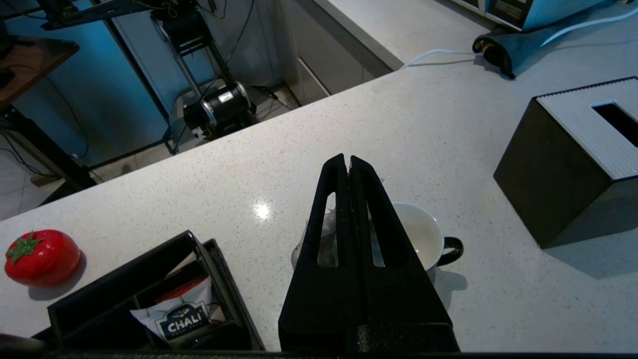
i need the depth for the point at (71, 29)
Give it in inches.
approximately 49.8 in
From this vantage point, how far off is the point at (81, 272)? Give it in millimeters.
approximately 470 mm
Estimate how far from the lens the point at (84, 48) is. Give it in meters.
approximately 1.331 m
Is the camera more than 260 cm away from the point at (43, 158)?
no
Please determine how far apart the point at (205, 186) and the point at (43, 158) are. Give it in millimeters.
approximately 1076 mm
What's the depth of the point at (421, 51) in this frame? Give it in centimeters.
approximately 72.2 cm
